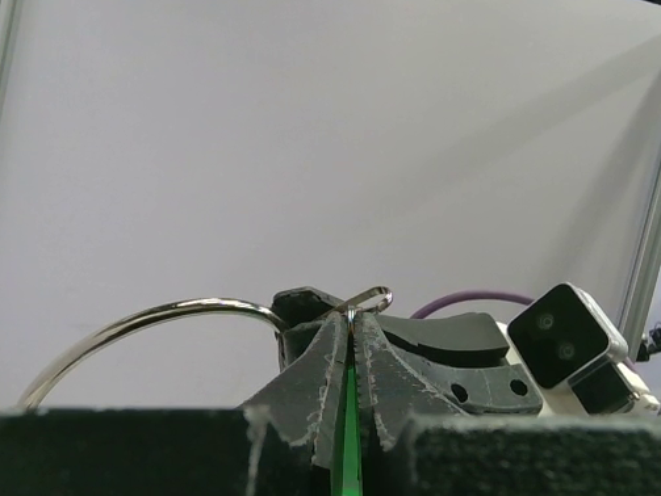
(1) is point (x=264, y=215) further away than 100 cm from cam
Solution: No.
(2) Estimate the distance from the camera to point (x=63, y=116).
Solution: 78.1 cm.
(3) Depth-wise, point (x=532, y=387) or point (x=411, y=53): which comes first?
Solution: Point (x=532, y=387).
(4) Depth to point (x=19, y=25), please.
Solution: 77.9 cm.
(5) What distance separates point (x=503, y=289) from the camera?
Solution: 75.4 cm.
(6) Find the distance between point (x=63, y=116) and point (x=19, y=25).
Solution: 14.5 cm.
(7) Quick one: depth of point (x=241, y=194)?
Solution: 76.8 cm.
